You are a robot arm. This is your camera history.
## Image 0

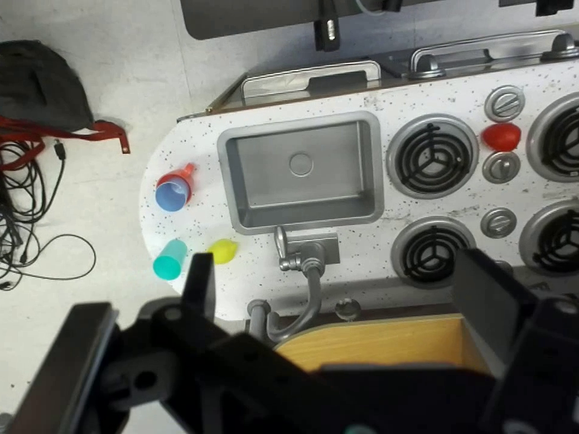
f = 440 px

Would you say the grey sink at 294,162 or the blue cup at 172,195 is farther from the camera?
the grey sink
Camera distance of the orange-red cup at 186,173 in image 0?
about 68.7 cm
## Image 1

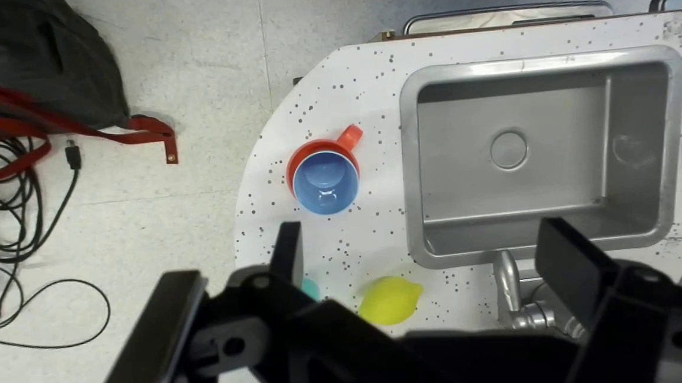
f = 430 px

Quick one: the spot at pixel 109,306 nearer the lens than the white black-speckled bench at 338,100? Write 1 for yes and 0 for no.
0
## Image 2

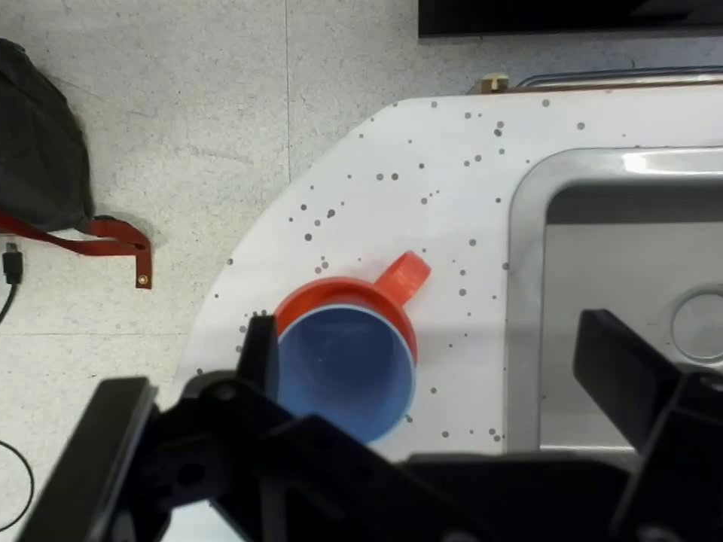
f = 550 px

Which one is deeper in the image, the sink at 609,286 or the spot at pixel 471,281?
the sink at 609,286
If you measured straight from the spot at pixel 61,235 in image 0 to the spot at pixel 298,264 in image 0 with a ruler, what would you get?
about 101.4 cm
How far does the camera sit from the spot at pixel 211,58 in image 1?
about 88.4 cm
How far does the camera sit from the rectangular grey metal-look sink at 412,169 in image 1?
about 38.4 cm
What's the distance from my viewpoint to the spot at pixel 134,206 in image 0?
about 134.0 cm
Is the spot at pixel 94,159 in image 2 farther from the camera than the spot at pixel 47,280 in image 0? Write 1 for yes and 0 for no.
0
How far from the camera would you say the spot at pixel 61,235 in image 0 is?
about 138.6 cm
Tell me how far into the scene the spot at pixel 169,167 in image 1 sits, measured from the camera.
about 92.9 cm
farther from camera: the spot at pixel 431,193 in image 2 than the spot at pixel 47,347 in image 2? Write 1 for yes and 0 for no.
0
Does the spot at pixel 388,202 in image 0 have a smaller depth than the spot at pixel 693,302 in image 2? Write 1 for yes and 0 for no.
0
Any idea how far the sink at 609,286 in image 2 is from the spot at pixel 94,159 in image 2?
about 73.8 cm
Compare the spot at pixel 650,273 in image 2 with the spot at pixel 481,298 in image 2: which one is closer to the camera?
the spot at pixel 481,298 in image 2
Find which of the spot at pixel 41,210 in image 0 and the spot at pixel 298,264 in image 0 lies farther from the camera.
the spot at pixel 41,210 in image 0
